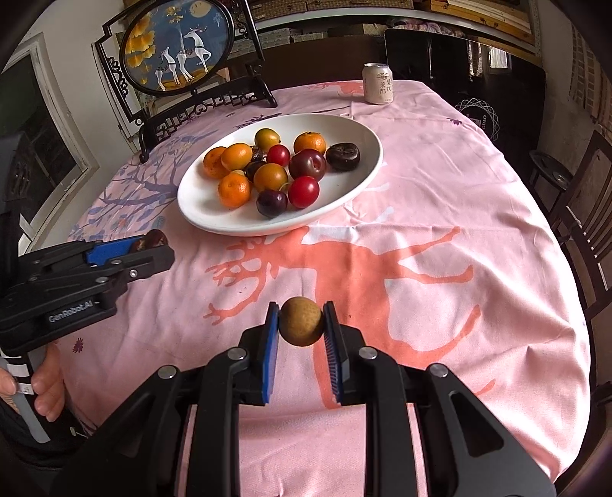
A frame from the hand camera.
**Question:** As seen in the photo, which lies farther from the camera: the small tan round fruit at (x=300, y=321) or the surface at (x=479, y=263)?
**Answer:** the surface at (x=479, y=263)

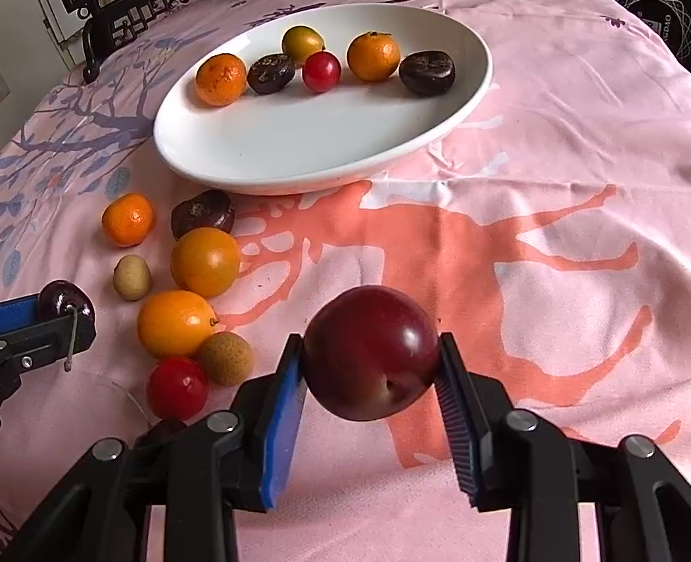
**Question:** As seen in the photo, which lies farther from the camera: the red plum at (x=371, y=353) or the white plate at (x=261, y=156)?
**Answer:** the white plate

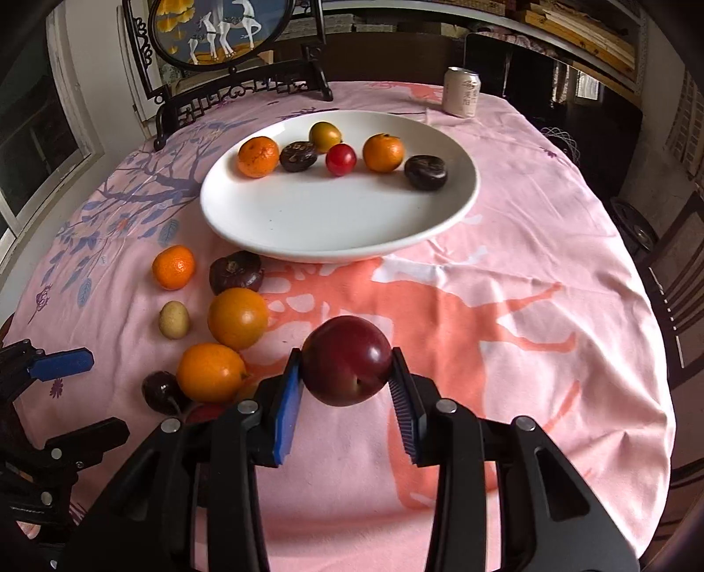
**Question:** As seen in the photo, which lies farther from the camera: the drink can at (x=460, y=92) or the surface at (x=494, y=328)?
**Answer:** the drink can at (x=460, y=92)

